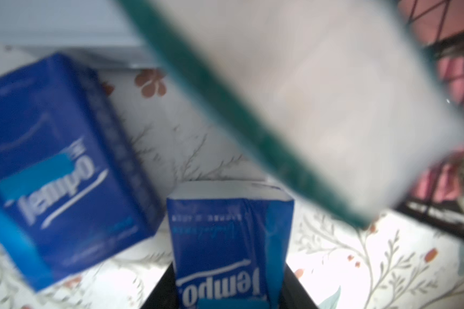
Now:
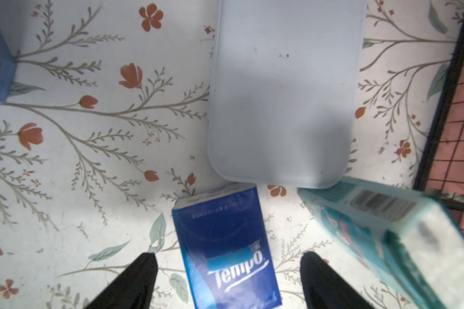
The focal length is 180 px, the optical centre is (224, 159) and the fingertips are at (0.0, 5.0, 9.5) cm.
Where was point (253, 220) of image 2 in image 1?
[59, 107]
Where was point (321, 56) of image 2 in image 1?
out of view
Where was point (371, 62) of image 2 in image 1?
out of view
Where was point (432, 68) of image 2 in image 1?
out of view
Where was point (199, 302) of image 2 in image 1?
[11, 248]
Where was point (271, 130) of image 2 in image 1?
out of view
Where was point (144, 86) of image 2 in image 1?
out of view
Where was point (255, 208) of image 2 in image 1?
[61, 88]
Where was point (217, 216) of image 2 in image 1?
out of view
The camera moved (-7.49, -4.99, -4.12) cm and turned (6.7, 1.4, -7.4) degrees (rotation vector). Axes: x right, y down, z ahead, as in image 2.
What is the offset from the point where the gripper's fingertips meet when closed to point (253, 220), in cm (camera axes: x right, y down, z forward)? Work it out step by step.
In image 1: (59, 107)
Lens distortion: small
Without the rotation = (59, 107) rotated by (-6.7, -1.4, 7.4) degrees = (63, 108)
Parallax in x = 63 − 253 = -190 px
Pixels from centre = 63 − 224 = -161 px
Depth = (focal length × move right − pixels from centre × move ahead) ÷ parallax = (180 × (-7.49) − (-161) × (-4.12)) ÷ (-190) = (-1348.2 − 663.32) ÷ (-190) = -2011.52 ÷ (-190) = 10.6 cm
Right of the camera ≈ 1.7 cm
Down from the camera ≈ 3.4 cm
Offset = (right, down, depth) − fingertips = (1.7, 3.4, 10.6) − (0.0, 5.0, 9.5) = (1.7, -1.6, 1.1) cm
Between the fingers? no
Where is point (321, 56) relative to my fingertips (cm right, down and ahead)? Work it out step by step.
In image 1: out of view, so can't triangulate
Estimated depth ≈ 10.5 cm
Right of the camera ≈ 5.7 cm
Down from the camera ≈ -5.6 cm
Offset = (right, down, depth) − fingertips = (5.7, -5.6, 10.5) − (0.0, 5.0, 9.5) = (5.7, -10.6, 1.0) cm
Between the fingers? no
